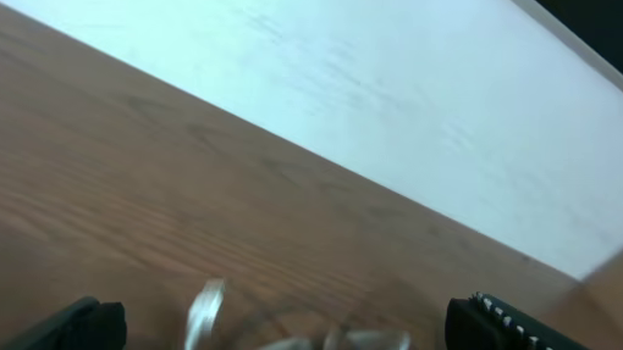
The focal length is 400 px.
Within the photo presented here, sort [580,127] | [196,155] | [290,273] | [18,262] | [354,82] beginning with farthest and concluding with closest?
1. [580,127]
2. [354,82]
3. [196,155]
4. [290,273]
5. [18,262]

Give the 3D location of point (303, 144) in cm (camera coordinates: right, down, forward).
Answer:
(-1.4, -5.1, 66.5)

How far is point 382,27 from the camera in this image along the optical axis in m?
0.585

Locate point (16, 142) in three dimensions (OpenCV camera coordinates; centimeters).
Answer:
(-25.7, -2.9, 32.7)

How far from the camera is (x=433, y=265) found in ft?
1.989

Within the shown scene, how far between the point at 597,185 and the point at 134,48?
2.966 ft

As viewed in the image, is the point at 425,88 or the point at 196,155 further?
the point at 425,88

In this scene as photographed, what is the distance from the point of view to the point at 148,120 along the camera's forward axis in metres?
0.469

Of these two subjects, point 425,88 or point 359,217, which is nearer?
point 359,217

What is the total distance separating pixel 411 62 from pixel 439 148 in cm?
17.4

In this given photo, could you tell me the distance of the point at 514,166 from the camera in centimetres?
77.2

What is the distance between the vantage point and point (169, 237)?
1.135 feet

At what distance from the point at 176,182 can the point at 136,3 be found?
26.8 centimetres

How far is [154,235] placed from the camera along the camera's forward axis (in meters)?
0.337

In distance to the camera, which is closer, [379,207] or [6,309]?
[6,309]

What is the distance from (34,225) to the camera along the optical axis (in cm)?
27.8

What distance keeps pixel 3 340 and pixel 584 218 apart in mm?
1018

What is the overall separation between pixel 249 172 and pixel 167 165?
0.116 m

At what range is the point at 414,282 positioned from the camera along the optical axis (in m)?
0.536

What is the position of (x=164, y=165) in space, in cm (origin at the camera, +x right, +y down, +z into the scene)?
(-16.0, -1.1, 42.0)

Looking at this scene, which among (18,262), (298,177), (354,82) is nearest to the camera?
(18,262)

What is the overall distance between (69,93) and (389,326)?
43.3 centimetres

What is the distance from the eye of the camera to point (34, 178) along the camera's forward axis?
310 mm
